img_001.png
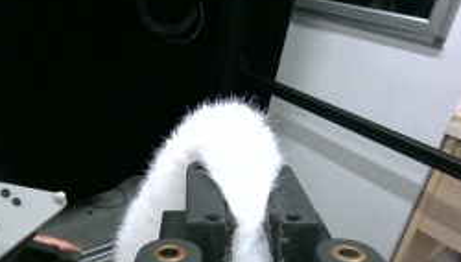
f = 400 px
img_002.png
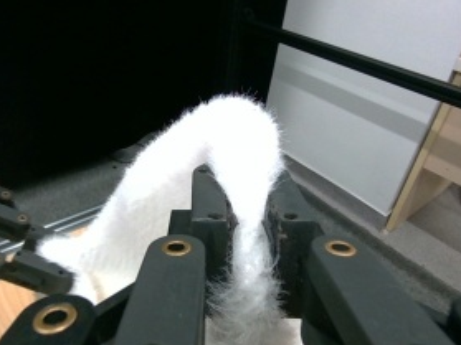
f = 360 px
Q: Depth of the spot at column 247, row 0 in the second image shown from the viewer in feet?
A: 4.1 feet
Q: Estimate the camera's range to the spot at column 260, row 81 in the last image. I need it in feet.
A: 4.8 feet
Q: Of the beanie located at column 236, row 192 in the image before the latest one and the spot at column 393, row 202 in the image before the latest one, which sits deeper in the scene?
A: the spot at column 393, row 202 in the image before the latest one
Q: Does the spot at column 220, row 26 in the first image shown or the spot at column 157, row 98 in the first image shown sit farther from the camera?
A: the spot at column 157, row 98 in the first image shown
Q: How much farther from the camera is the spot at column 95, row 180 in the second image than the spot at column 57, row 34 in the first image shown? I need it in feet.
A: 1.2 feet
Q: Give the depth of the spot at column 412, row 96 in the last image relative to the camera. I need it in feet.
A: 4.1 feet
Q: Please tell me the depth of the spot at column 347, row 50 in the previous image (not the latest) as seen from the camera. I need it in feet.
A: 4.7 feet
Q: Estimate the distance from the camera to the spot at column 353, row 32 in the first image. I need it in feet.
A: 4.7 feet
